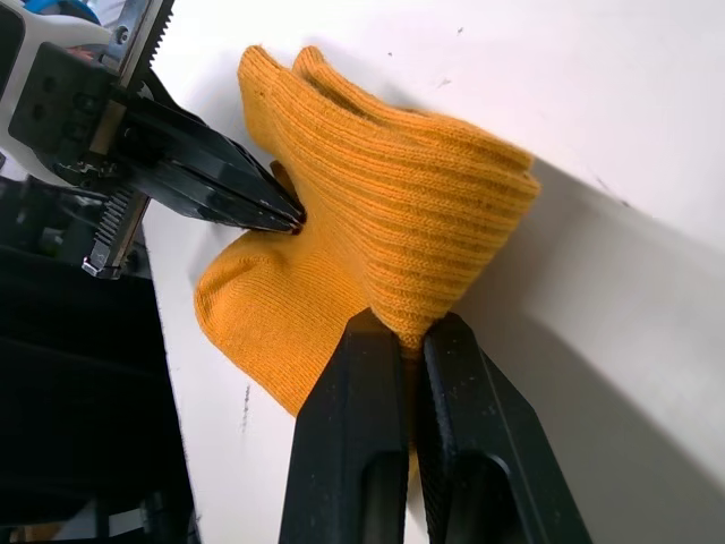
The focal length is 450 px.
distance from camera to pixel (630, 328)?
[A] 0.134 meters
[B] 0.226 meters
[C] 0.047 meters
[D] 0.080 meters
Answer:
[D]
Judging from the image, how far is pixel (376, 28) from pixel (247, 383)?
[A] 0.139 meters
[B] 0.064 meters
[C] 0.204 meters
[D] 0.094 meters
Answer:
[A]
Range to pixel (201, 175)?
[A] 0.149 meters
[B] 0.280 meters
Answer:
[A]
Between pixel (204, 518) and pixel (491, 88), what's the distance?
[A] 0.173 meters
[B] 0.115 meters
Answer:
[A]
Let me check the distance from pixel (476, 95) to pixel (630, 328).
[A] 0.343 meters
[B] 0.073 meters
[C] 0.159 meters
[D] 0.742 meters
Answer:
[B]
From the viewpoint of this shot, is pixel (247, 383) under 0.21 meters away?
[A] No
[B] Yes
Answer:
[B]
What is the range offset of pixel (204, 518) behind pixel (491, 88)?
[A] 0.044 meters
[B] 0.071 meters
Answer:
[A]
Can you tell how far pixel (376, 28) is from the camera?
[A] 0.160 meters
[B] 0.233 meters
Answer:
[A]
